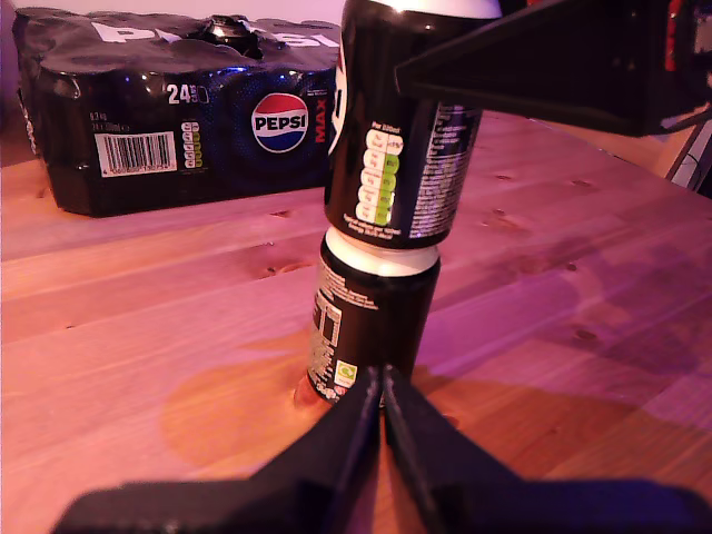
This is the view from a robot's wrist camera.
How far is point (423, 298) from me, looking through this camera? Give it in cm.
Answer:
Roughly 25.0 cm.
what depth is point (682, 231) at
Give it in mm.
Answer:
Roughly 582 mm.
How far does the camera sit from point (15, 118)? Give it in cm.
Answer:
Roughly 57.3 cm.
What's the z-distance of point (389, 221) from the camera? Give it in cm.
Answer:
Roughly 21.6 cm.
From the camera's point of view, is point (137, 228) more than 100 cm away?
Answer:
No.
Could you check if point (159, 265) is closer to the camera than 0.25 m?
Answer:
No.
